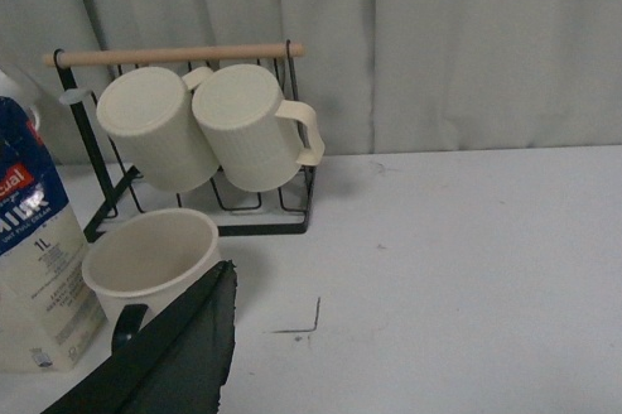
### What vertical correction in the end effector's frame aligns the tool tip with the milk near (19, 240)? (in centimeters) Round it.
15 centimeters down

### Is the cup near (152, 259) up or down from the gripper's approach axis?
down

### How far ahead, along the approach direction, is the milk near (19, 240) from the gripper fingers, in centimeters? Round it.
18 centimeters

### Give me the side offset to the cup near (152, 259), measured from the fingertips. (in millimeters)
197 millimeters left

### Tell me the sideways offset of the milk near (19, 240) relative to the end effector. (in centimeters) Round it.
25 centimeters left

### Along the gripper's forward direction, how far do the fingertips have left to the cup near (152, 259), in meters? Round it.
0.24 meters

